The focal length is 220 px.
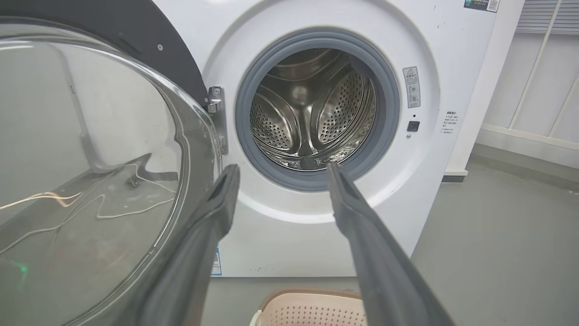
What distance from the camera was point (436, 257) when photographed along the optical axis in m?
0.76

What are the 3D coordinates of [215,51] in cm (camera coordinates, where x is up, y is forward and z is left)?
(18.9, 39.8, 12.8)

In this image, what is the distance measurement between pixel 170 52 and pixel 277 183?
334 millimetres

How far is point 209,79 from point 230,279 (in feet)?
1.82

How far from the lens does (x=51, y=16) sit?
0.18 m

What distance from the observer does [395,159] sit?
1.660ft

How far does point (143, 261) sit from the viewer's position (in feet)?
0.98

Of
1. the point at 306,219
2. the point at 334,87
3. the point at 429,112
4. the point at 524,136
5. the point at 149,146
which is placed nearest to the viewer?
the point at 149,146

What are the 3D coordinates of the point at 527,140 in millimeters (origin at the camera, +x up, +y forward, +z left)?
(121, 1469, -1672)

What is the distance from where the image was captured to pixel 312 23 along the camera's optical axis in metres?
0.39

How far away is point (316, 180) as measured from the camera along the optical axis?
0.53m

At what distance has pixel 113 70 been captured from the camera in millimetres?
226

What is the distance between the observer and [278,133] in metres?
0.86

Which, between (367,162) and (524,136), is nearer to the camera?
(367,162)

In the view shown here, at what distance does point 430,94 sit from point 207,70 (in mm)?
438

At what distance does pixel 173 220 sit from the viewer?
33.6 cm

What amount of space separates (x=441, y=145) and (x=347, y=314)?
422 millimetres

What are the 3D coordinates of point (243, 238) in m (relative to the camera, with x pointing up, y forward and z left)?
(-0.205, 0.564, 0.111)

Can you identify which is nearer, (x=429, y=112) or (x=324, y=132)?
(x=429, y=112)

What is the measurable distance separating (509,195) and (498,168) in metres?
0.43

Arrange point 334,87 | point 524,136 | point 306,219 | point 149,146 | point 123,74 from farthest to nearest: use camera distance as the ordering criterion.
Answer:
point 524,136 > point 334,87 > point 306,219 > point 149,146 > point 123,74

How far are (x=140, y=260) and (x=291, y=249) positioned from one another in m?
0.37

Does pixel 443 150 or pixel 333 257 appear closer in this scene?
pixel 443 150
